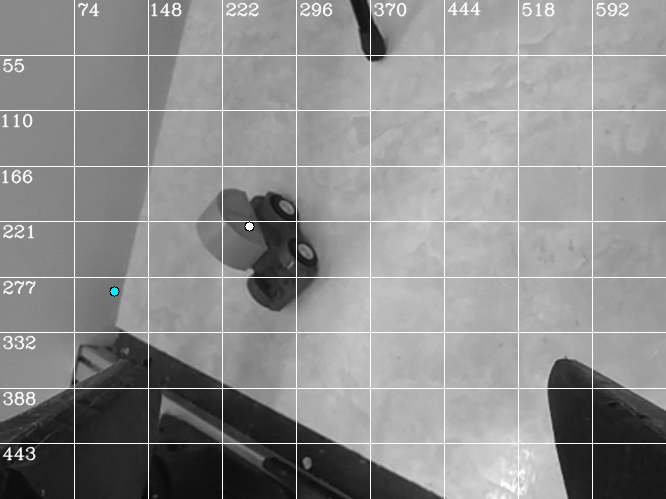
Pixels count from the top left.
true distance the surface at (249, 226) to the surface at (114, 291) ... 14.2 in
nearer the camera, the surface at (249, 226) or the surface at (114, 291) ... the surface at (249, 226)
